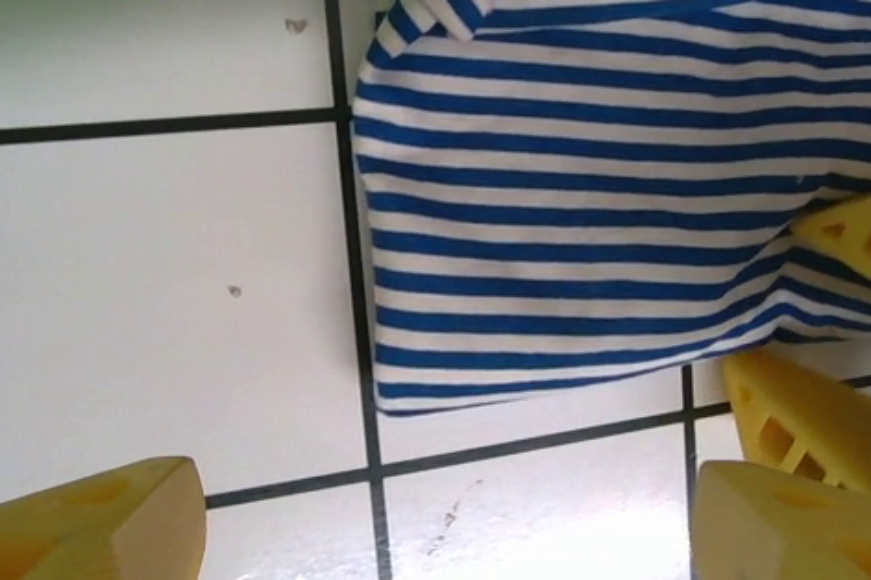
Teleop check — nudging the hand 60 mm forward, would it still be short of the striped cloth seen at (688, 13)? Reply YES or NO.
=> YES.
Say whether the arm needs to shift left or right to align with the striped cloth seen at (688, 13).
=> Right, as far as I can tell.
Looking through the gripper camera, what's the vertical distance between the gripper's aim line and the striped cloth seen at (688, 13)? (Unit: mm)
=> I'd say 37 mm up.
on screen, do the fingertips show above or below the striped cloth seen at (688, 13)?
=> In the picture, the fingertips are below the striped cloth seen at (688, 13).
